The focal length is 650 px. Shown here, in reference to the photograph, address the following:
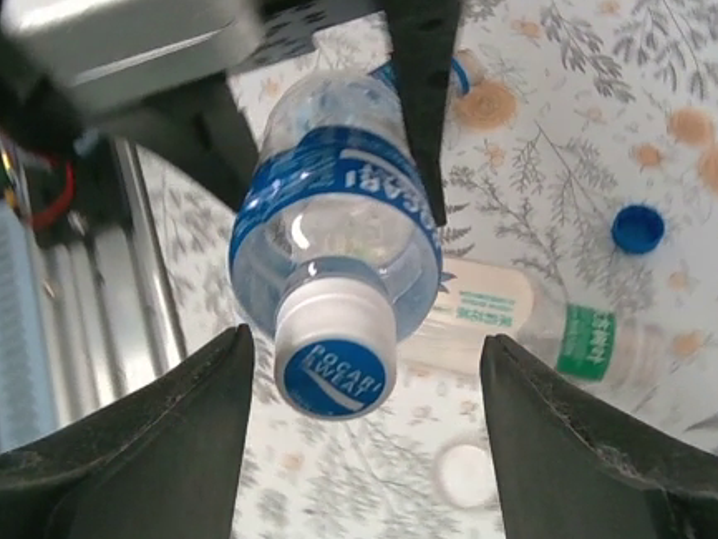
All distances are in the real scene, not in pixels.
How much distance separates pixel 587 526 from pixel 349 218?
0.372ft

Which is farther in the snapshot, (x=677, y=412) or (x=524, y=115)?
(x=524, y=115)

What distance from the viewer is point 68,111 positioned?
47.5 cm

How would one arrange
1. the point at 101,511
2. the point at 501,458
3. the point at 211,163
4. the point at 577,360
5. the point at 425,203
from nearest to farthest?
the point at 101,511 < the point at 501,458 < the point at 425,203 < the point at 211,163 < the point at 577,360

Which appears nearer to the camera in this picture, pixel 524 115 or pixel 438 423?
pixel 438 423

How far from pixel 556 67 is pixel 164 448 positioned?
0.459m

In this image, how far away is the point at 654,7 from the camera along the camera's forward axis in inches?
19.05

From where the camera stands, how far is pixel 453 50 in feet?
0.625

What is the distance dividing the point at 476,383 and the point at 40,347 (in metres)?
0.296

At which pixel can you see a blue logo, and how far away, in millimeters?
(334, 360), 152 millimeters

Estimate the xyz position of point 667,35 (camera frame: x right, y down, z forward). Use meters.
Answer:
(0.228, -0.173, 0.472)

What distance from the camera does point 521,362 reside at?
0.122m

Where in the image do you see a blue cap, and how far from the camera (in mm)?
(639, 228), 412 mm

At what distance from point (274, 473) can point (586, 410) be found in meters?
0.325

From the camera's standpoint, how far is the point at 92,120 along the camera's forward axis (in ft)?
0.596

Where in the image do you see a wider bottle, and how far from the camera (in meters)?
(504,315), 0.347 meters

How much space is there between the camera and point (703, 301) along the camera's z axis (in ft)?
1.290

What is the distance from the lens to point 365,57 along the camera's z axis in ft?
1.663

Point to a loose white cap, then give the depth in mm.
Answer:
[468, 475], 375 mm

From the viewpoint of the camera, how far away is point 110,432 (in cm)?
8.8

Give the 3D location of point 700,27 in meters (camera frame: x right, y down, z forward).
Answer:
(0.253, -0.179, 0.471)
